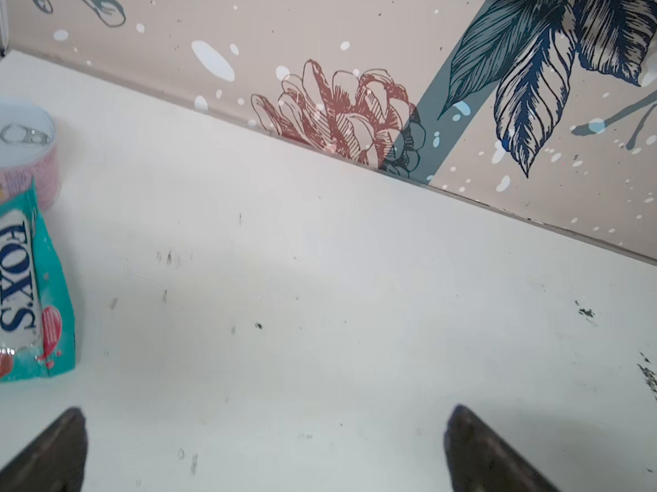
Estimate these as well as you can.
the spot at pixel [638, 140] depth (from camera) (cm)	61.9
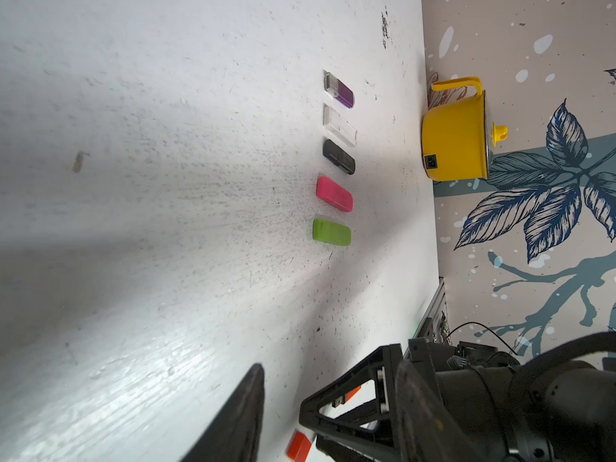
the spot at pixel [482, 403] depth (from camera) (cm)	16.3
